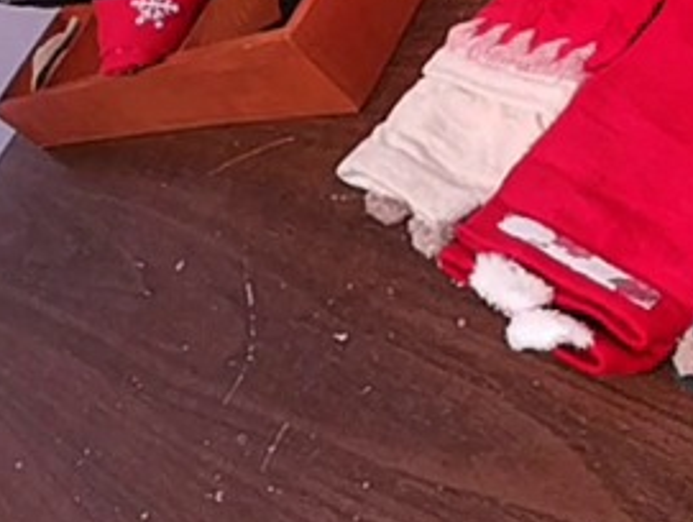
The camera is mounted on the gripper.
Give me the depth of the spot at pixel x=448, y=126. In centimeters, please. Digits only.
30.6
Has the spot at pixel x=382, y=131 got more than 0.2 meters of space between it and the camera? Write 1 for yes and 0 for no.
1
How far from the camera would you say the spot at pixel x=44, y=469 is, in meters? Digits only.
0.377
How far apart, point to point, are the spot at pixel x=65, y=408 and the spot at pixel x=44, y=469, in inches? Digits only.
1.3
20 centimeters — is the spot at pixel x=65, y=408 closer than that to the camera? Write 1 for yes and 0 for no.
0
